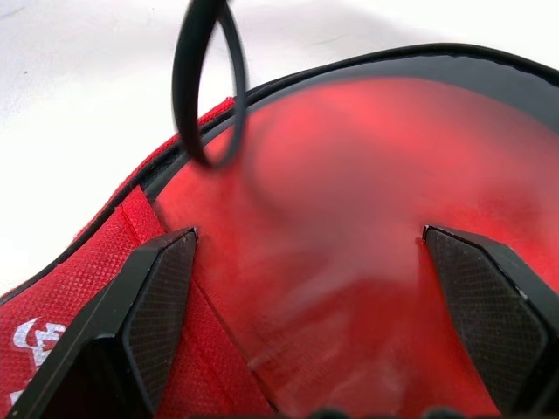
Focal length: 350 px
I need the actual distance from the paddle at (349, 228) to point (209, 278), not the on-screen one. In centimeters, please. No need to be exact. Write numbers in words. four centimetres
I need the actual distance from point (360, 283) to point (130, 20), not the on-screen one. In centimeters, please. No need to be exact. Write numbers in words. eighteen centimetres
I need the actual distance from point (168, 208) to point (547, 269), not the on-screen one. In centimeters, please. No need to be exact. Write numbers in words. twelve centimetres
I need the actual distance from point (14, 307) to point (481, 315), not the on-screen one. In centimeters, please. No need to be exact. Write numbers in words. twelve centimetres
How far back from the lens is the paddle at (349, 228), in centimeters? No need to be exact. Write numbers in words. ten centimetres
